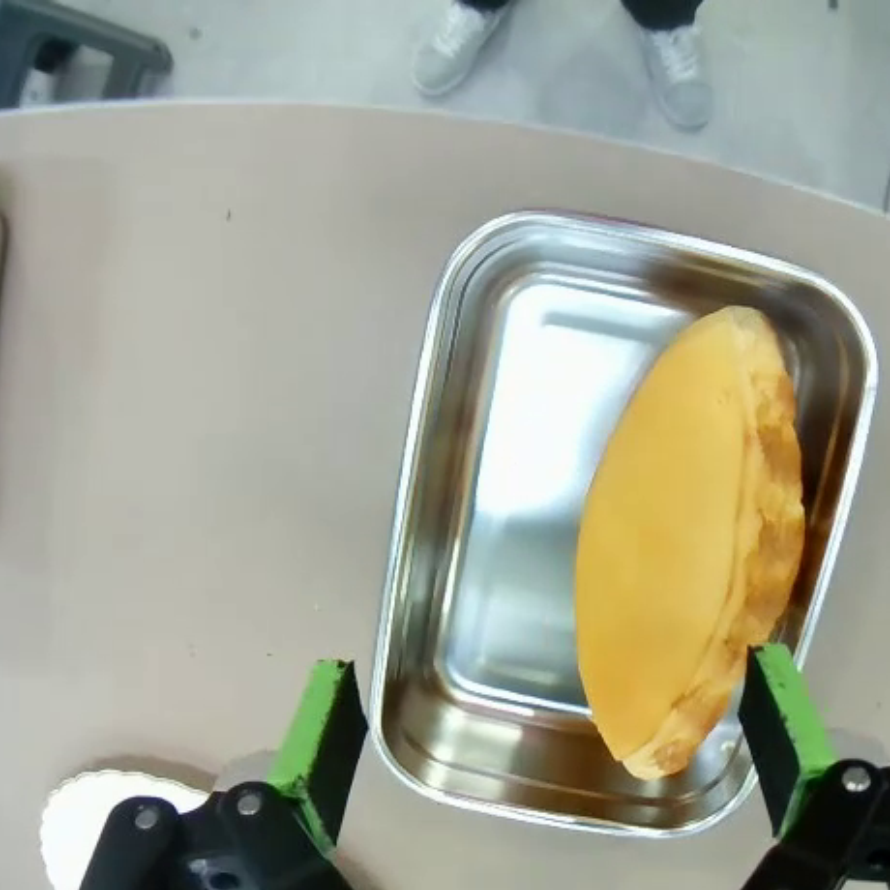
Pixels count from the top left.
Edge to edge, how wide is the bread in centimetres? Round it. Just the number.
7
